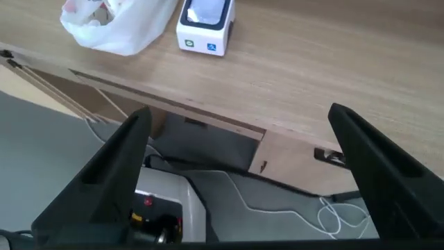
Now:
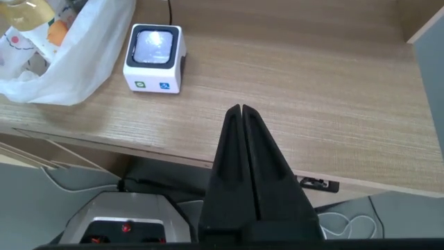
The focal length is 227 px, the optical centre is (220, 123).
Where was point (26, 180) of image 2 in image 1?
[71, 128]
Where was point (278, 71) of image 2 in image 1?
[323, 46]
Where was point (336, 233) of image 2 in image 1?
[352, 225]
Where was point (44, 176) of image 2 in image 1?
[86, 126]
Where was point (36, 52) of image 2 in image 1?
[102, 4]
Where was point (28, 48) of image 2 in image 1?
[97, 0]
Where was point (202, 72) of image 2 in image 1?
[247, 39]
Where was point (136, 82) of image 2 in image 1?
[186, 41]
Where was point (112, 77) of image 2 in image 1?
[164, 34]
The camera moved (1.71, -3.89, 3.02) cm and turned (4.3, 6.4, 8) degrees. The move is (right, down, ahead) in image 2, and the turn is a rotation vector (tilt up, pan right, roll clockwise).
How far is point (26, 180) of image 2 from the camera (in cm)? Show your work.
Match in image 1: (71, 128)
Lens distortion: small
With the camera's turn undone = (71, 128) rotated by (-4.3, -6.4, -8) degrees = (34, 171)
Disparity in y = 171 − 180 = -9 px, too small to triangulate
Depth by eye ≈ 107.4 cm
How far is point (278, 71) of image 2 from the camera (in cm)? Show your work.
Match in image 1: (323, 46)
Lens distortion: small
With the camera's turn undone = (323, 46) rotated by (-4.3, -6.4, -8) degrees = (282, 56)
Disparity in y = 56 − 71 = -15 px
Pixels from centre = 56 − 123 = -67 px
Depth = (focal length × move down − pixels from centre × move ahead) / disparity = (227 × (-3.89) − (-67) × 3.02) / (-15) = (-883.03 − (-202.34)) / (-15) = -680.69 / (-15) = 45.4 cm
